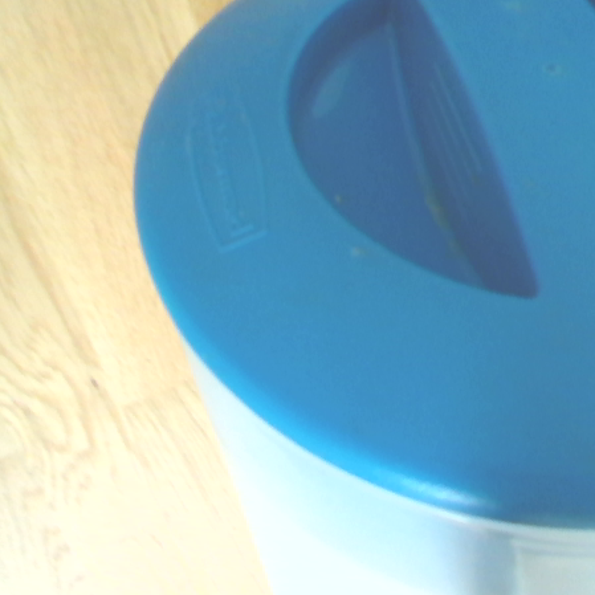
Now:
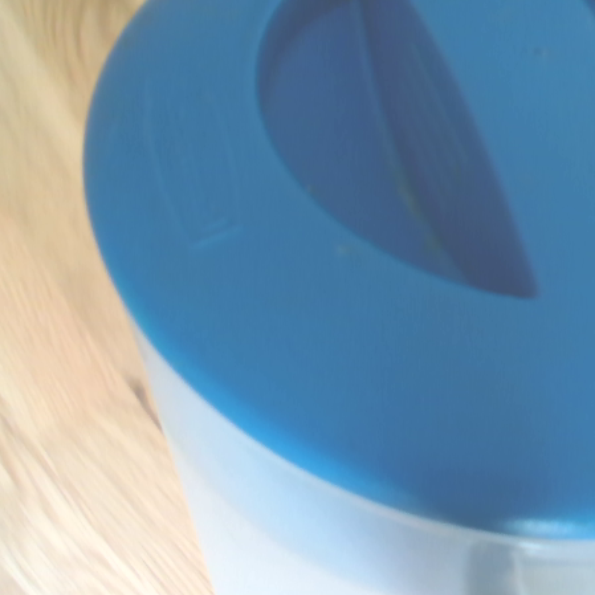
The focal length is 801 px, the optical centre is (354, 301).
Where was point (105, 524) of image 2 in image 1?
[167, 504]
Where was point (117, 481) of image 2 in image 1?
[188, 462]
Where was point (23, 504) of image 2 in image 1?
[90, 464]
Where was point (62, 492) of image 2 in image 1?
[132, 460]
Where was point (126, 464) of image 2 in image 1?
[201, 446]
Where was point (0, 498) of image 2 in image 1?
[69, 453]
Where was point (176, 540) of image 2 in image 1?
[237, 538]
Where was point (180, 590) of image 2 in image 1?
[230, 592]
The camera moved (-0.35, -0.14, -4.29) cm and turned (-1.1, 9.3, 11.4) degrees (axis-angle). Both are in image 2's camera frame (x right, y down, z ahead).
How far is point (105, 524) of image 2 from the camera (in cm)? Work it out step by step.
Same point in image 1: (167, 504)
Lens distortion: small
Without the rotation = (167, 504) rotated by (1.1, -9.3, -11.4) degrees = (71, 545)
Disparity in x = 71 − 105 = -34 px
Pixels from centre = 71 − 354 = -283 px
Depth = (focal length × move right − pixels from centre × move ahead) / disparity = (801 × (-0.35) − (-283) × (-4.29)) / (-34) = (-280.35 − 1214.07) / (-34) = -1494.42 / (-34) = 44.0 cm
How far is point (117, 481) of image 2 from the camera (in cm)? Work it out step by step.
Same point in image 1: (188, 462)
Lens distortion: small
Without the rotation = (188, 462) rotated by (1.1, -9.3, -11.4) degrees = (84, 497)
Disparity in x = 84 − 117 = -33 px
Pixels from centre = 84 − 354 = -270 px
Depth = (focal length × move right − pixels from centre × move ahead) / disparity = (801 × (-0.35) − (-270) × (-4.29)) / (-33) = (-280.35 − 1158.3) / (-33) = -1438.65 / (-33) = 43.6 cm
